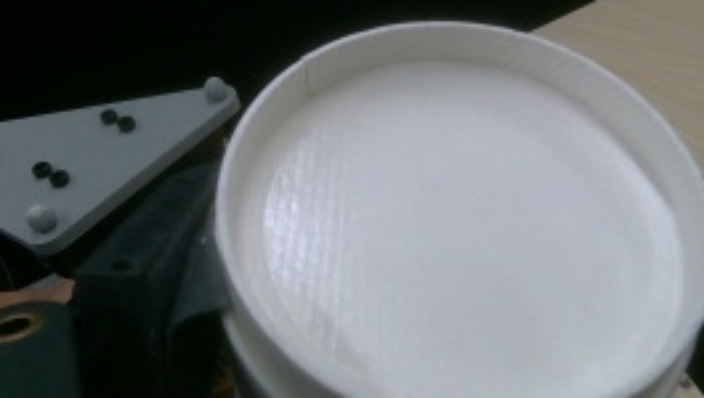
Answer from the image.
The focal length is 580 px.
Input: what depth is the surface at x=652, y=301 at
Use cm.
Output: 6.9 centimeters.
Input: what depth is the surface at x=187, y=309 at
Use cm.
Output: 7.2 centimeters.
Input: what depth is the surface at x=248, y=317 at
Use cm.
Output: 6.5 centimeters.
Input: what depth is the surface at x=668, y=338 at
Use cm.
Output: 6.5 centimeters.
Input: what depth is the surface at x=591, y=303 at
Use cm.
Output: 7.0 centimeters.
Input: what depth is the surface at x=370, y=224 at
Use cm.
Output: 7.6 centimeters.
